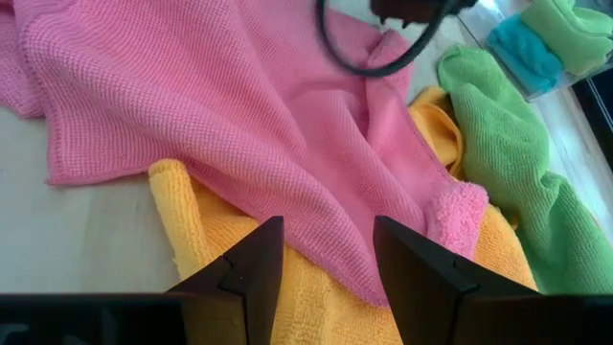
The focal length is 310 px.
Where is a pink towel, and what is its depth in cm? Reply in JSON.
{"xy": [198, 81], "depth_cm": 19.4}
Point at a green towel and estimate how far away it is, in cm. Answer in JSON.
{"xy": [567, 248], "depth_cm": 21.5}
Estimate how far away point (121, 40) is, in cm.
17.8
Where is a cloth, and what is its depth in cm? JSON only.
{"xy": [518, 46], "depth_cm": 38.2}
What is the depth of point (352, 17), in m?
0.28
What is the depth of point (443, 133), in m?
0.27
